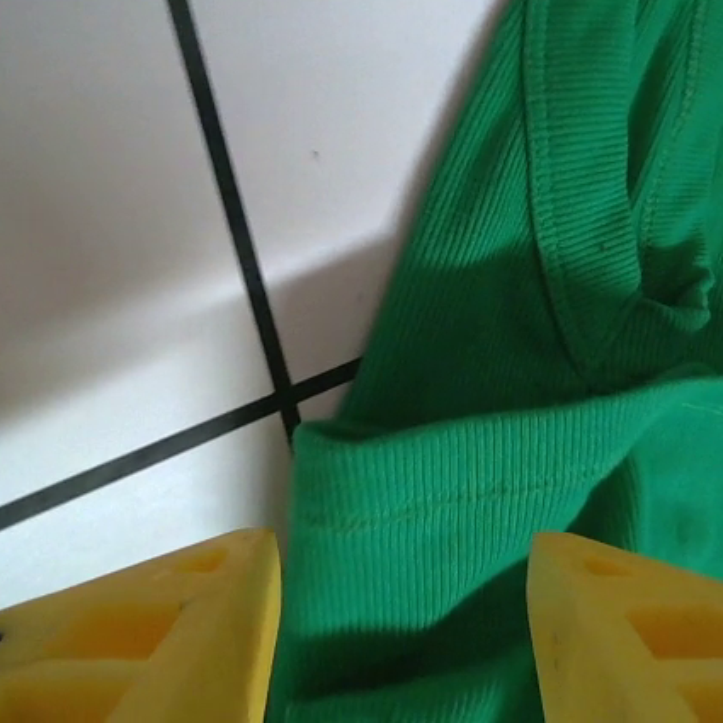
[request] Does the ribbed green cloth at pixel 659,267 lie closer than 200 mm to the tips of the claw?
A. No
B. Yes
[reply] B.
